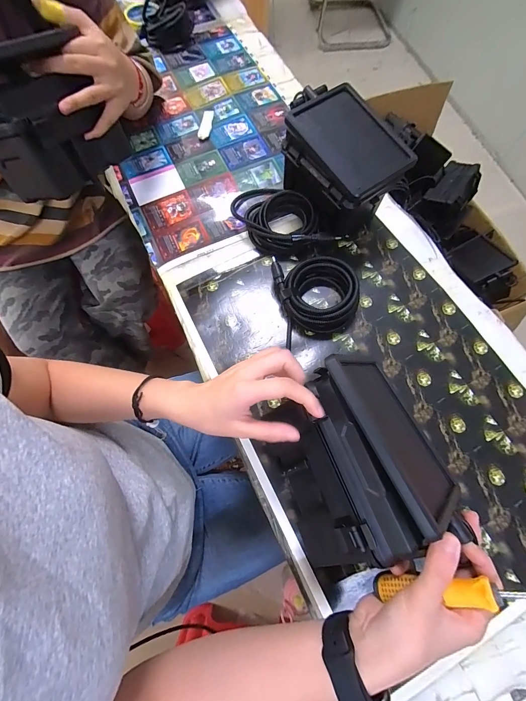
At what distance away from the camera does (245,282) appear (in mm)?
488

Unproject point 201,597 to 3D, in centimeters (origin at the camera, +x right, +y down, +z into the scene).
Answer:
(-10.0, 40.1, 47.5)

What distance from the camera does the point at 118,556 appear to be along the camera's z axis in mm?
235

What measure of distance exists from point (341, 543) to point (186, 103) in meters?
0.821

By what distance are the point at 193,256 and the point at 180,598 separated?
21.65 inches

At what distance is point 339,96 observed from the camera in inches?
16.64

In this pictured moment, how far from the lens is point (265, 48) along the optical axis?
0.673m

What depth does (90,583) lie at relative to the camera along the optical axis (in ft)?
0.674

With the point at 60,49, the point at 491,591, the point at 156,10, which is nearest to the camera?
the point at 491,591

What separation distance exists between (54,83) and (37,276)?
0.427m

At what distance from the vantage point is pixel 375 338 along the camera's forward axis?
44.9cm

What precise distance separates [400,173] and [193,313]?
1.190 ft

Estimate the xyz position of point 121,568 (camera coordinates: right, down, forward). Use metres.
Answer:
(-0.114, 0.176, 0.236)

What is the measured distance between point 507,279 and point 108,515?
40.26 inches

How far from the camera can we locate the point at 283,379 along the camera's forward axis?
0.269 metres

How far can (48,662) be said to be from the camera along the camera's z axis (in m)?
0.168

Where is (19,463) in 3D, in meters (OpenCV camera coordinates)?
(-0.163, 0.076, 0.196)

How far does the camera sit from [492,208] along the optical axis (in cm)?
157.8

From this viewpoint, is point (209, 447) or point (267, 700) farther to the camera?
point (209, 447)

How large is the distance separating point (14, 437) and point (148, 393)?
0.129m

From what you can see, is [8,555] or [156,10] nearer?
[8,555]

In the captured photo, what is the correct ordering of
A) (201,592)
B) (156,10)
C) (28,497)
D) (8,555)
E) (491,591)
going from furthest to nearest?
(156,10) > (201,592) > (491,591) > (28,497) > (8,555)

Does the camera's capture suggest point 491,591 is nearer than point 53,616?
No
